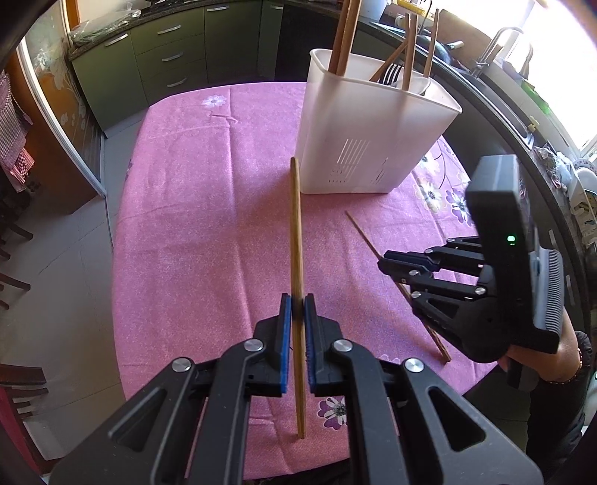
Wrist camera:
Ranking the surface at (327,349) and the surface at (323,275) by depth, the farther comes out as the surface at (323,275).
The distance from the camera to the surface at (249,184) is 27 centimeters.
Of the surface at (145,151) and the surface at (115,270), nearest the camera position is the surface at (115,270).
